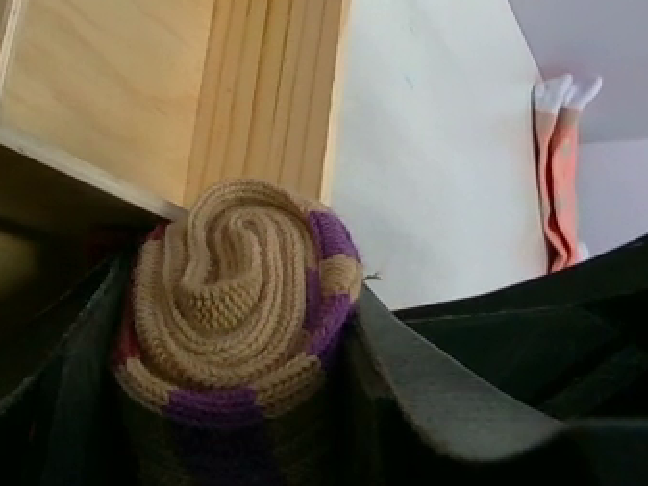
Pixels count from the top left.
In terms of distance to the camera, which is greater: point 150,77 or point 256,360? Point 150,77.
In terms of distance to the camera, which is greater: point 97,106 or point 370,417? Point 97,106.
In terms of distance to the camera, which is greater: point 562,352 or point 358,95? Point 358,95.
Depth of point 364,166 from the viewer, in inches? 14.0 inches.
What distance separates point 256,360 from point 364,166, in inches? 9.9 inches.
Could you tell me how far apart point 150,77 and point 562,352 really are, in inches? 5.1 inches.
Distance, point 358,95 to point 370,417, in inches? 11.2 inches.
